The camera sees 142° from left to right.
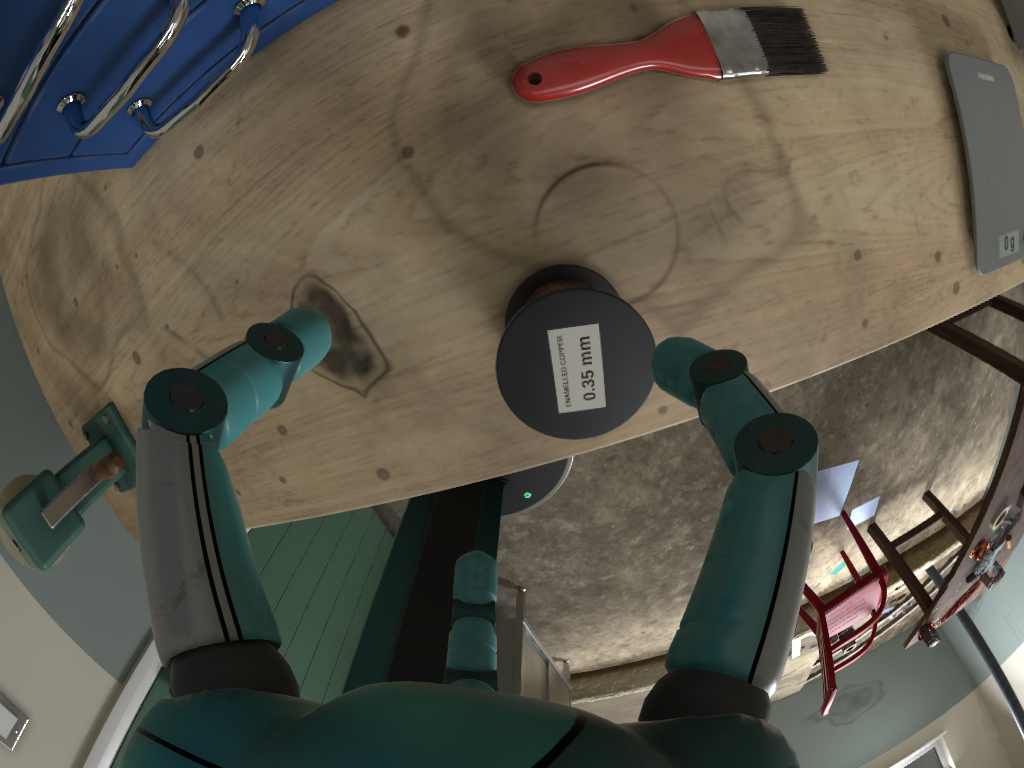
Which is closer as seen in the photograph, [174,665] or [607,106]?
[174,665]

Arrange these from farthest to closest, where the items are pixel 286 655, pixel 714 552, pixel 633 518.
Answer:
pixel 633 518 > pixel 286 655 > pixel 714 552

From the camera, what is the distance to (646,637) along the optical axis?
1.889m

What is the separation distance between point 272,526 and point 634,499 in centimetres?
123.7

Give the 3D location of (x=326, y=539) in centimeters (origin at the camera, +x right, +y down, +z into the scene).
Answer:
(-61.2, 51.3, 119.9)

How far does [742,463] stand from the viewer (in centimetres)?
7.0

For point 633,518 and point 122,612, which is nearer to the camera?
point 122,612

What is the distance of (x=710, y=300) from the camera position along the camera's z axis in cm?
25.7

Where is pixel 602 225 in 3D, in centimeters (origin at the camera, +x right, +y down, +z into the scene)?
(5.7, -9.9, 24.1)

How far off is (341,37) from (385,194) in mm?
124

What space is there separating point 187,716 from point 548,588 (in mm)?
1905

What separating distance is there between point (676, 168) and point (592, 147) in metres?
0.055

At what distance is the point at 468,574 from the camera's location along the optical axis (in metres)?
0.157

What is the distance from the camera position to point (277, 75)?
7.80 inches

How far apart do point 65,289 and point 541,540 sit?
162.4 cm

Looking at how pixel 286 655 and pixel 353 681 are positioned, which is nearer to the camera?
pixel 353 681

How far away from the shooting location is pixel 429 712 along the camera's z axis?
2.3 cm

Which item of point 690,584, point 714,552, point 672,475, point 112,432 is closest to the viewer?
point 714,552

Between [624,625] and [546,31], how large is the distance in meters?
2.276

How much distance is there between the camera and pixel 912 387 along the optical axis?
1203mm

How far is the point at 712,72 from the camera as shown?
0.181m

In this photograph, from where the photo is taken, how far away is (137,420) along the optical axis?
0.329 metres

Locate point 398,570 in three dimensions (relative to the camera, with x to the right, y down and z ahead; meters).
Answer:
(-0.223, 0.367, 0.732)
